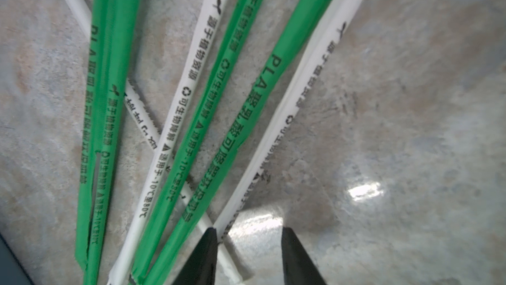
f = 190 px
Does the TCP fall short of the white printed straw at (333, 23) after 3 centimetres along its heading? Reply YES or NO.
NO.
How should I move — left/right, up/down — so the gripper aims at the white printed straw at (333, 23)?
2.9 centimetres to the right; 9.0 centimetres up.
